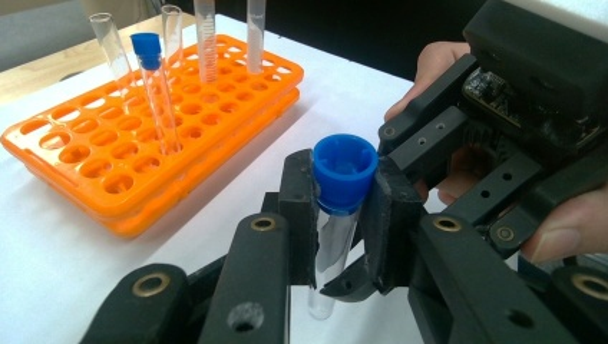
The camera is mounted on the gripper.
**Question:** distance the surface at [439, 220] and the tube at [330, 251]
Answer in centimetres. Use a full sentence.
**Answer:** The 3D distance between the surface at [439, 220] and the tube at [330, 251] comes to 4.4 cm.

**Question:** How far into the scene is the tube at [330, 251], counting from the camera in centimetres? Use a full sentence.
**Answer:** From the lens, the tube at [330, 251] is about 10.8 cm away.

**Question:** What's the depth of the surface at [496, 101] in this frame in centimetres? Use a full sentence.
**Answer:** The z-distance from the camera to the surface at [496, 101] is 11.8 cm.

**Question:** I want the one farther from the camera, the surface at [26, 75] or the surface at [131, 242]. Use a full sentence.
**Answer:** Between the surface at [26, 75] and the surface at [131, 242], the one lying at greater depth is the surface at [26, 75].

**Question:** Estimate how far from the lens the surface at [330, 211] is. Answer in centimetres. Use a full sentence.
**Answer:** Measured from the camera, the surface at [330, 211] is 9.7 cm away.

**Question:** What's the depth of the surface at [336, 225] in this frame in centimetres? Use a full sentence.
**Answer:** Seen from the camera, the surface at [336, 225] lies at a depth of 10.0 cm.

